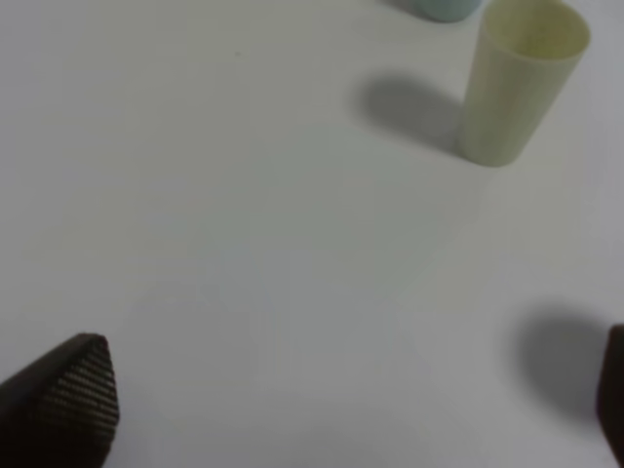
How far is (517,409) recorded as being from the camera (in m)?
0.29

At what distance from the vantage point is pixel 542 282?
0.34m

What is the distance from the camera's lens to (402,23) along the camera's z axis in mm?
512

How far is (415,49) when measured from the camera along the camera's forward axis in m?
0.49

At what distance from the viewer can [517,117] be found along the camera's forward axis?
1.184 feet

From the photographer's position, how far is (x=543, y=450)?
280mm

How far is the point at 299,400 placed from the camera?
0.954 feet

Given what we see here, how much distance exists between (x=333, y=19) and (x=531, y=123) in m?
0.22

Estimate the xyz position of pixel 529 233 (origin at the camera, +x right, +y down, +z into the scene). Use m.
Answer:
(0.134, 0.002, 0.366)

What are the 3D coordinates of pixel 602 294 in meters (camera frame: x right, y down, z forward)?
(0.164, 0.036, 0.338)

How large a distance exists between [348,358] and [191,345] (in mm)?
82

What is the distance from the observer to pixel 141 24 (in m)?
0.50

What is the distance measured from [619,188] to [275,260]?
9.17 inches

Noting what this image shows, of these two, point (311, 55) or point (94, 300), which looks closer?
point (94, 300)

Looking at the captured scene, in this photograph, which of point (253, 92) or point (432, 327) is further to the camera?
point (253, 92)

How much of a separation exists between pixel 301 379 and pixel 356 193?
0.439 ft

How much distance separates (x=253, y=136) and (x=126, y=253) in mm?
123

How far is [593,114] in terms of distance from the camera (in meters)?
0.44

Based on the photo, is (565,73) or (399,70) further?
(399,70)

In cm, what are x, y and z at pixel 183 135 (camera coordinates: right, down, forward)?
(-8.8, -6.6, 41.2)

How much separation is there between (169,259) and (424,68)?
25.9cm
